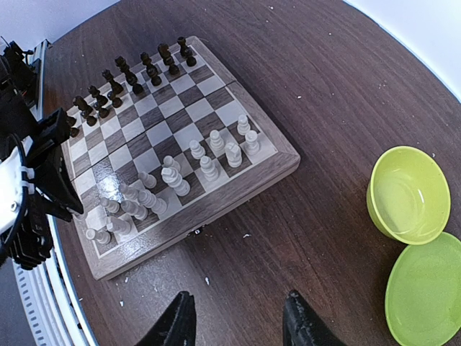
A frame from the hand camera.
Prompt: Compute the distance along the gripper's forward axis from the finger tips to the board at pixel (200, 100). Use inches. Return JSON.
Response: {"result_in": 10.5}

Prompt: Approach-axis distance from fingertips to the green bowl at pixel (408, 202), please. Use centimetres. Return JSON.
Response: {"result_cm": 15.3}

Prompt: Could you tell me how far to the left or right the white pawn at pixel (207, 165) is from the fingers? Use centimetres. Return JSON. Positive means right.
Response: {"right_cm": -3.1}

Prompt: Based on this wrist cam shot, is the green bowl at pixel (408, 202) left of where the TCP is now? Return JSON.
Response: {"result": false}

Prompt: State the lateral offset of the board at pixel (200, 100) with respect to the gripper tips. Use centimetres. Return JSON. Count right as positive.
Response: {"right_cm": -4.8}

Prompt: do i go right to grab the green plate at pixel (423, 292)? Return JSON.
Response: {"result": true}

